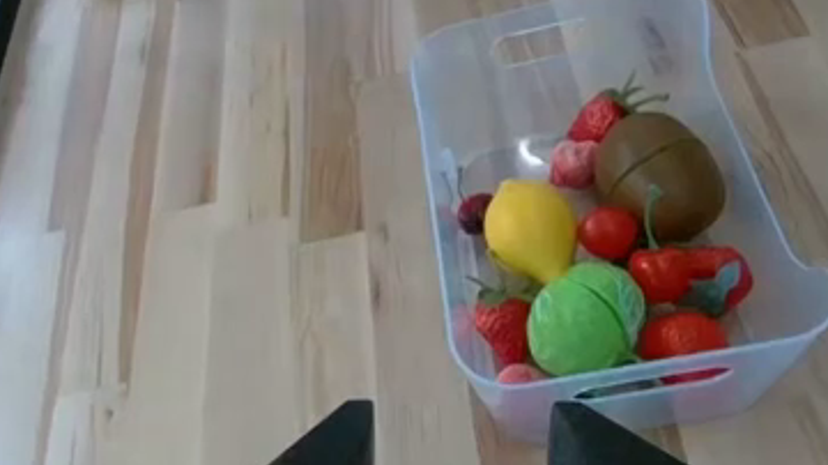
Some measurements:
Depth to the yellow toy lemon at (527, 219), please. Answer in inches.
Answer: Around 13.5 in.
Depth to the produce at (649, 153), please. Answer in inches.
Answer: Around 13.0 in.
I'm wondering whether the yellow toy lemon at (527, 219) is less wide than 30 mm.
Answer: Nope.
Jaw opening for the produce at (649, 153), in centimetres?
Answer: 4.4 cm wide.
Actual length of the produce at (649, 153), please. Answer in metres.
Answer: I'd guess 0.063 m.
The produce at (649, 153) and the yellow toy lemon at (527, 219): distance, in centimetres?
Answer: Around 6.1 cm.
